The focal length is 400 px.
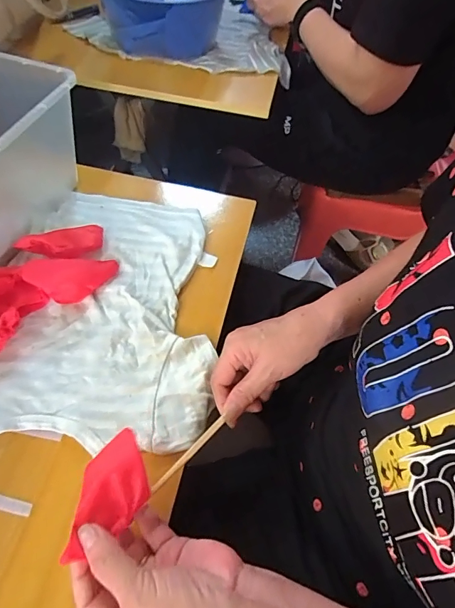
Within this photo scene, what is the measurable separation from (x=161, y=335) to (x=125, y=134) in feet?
1.918

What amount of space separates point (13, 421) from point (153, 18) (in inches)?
23.02

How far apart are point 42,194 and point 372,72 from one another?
488mm

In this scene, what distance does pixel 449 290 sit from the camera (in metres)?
0.238

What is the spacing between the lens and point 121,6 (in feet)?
1.927

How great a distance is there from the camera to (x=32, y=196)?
50.6 cm

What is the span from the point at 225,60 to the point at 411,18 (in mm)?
293

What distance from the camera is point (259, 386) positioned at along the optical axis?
365 mm

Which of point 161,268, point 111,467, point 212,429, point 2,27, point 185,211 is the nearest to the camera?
point 111,467

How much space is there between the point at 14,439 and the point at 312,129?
654 millimetres

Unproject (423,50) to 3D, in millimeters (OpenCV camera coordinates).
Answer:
(293, -380, 576)

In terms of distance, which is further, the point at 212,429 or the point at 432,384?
the point at 212,429

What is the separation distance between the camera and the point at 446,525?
203mm

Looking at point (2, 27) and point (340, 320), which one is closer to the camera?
point (340, 320)

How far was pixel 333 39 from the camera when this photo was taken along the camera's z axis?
23.42 inches

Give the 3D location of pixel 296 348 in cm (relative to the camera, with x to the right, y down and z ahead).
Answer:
(6.2, 3.8, 36.2)

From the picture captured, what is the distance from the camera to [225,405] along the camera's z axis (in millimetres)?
372

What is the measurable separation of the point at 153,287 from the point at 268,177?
92.7 centimetres

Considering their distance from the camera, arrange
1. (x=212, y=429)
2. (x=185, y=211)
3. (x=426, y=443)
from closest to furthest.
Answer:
(x=426, y=443) < (x=212, y=429) < (x=185, y=211)

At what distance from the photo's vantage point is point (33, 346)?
42.0 cm

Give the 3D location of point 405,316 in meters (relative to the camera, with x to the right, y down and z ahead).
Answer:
(0.118, 0.007, 0.265)

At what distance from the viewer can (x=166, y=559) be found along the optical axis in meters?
0.311

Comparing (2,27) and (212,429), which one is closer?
(212,429)
